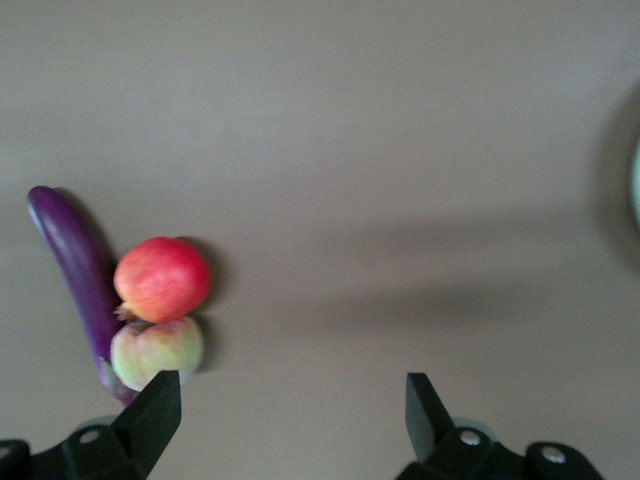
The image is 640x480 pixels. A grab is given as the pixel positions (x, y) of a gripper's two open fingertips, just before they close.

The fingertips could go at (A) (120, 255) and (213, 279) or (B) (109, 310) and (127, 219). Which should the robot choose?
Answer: A

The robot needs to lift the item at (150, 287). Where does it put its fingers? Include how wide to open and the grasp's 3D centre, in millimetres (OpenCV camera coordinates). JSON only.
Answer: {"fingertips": [[138, 235], [190, 321]], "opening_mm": 90, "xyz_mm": [-143, 34, 349]}

